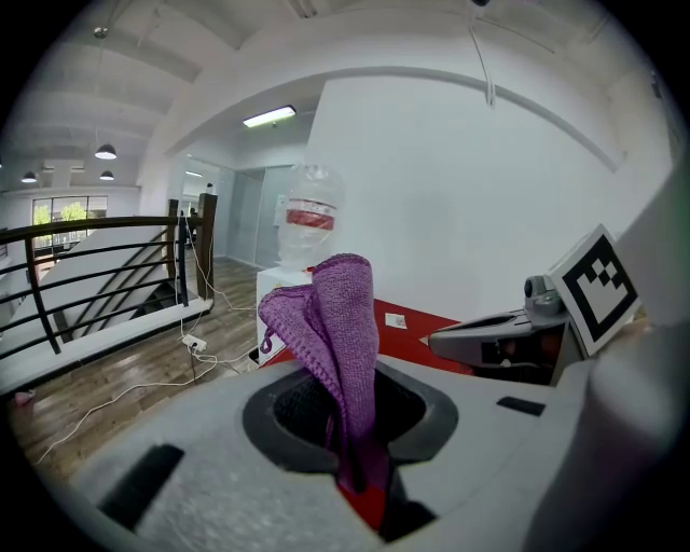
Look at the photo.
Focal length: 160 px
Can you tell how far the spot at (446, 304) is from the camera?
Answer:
Its depth is about 747 millimeters.
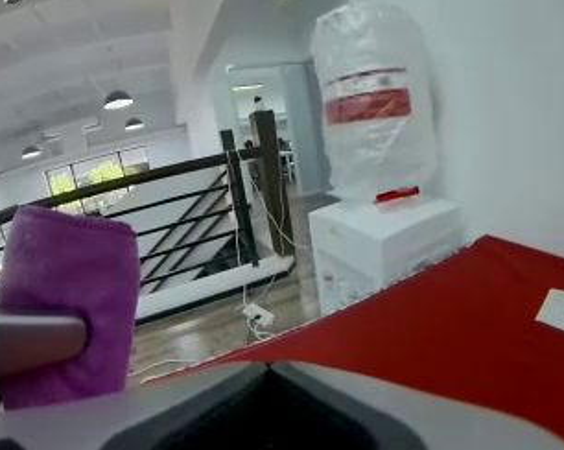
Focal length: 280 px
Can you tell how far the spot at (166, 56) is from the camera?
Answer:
Its depth is about 4299 millimeters.
